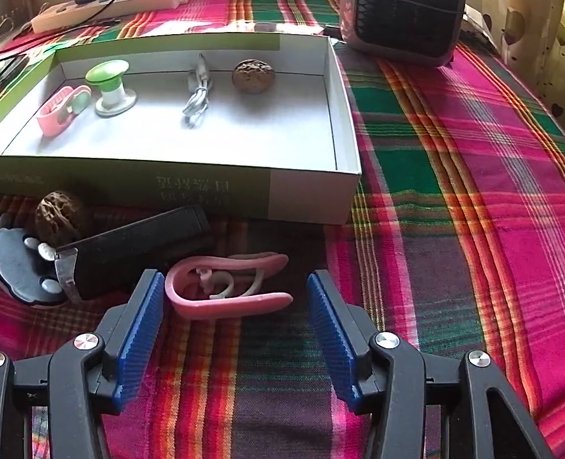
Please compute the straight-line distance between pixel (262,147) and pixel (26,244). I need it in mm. I get 139 millimetres.
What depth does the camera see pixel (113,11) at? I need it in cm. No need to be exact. 34 centimetres from the camera.
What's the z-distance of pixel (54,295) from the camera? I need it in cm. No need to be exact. Looks like 11 centimetres.
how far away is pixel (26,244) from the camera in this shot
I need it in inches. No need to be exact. 5 inches.
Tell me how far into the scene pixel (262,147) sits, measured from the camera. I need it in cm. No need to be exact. 19 centimetres from the camera.
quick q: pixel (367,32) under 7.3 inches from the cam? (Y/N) N
